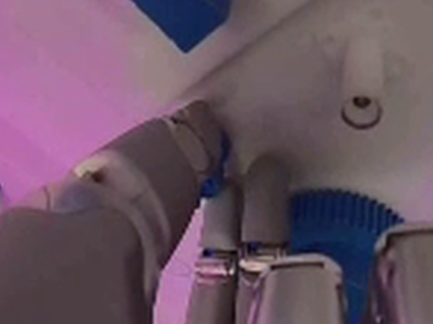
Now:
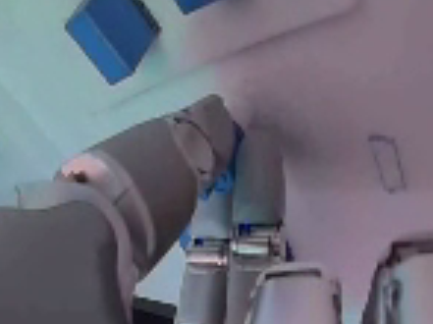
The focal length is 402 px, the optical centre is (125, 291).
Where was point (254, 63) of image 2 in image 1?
out of view
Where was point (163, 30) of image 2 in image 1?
out of view
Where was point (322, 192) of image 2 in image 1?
out of view
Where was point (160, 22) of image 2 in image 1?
out of view
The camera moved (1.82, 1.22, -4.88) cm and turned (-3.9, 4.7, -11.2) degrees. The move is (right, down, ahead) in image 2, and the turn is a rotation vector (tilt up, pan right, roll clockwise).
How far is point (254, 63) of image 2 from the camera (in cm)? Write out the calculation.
Same point in image 1: out of view, so can't triangulate
Depth: about 11.0 cm
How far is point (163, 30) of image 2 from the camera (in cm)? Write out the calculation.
Same point in image 1: out of view, so can't triangulate
Depth: about 11.1 cm
